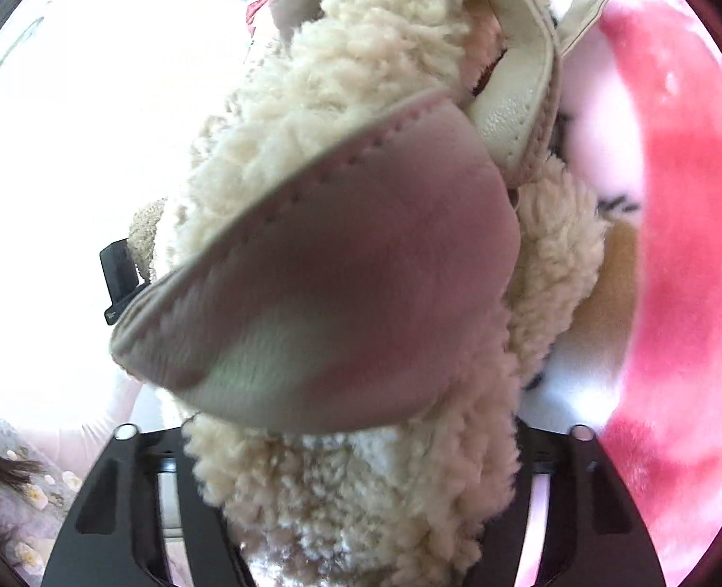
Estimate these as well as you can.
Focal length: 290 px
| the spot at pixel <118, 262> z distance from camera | 12 in. |
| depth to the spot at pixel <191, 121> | 38 in. |
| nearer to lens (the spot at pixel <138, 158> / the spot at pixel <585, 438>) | The spot at pixel <585, 438>. |
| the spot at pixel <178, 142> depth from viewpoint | 38 in. |
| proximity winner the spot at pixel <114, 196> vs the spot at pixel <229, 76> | The spot at pixel <114, 196>. |
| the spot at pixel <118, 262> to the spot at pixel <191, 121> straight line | 42 in. |
